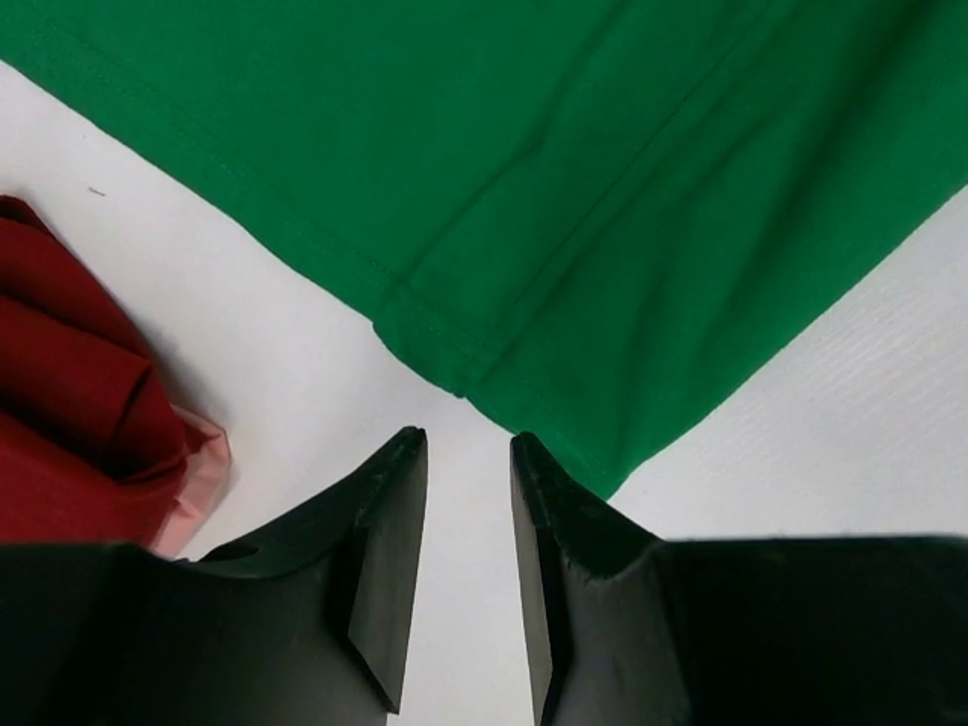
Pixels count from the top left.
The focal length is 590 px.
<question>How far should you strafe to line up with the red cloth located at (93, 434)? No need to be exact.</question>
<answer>left 15 cm</answer>
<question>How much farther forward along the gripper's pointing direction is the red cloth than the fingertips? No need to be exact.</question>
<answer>4 cm</answer>
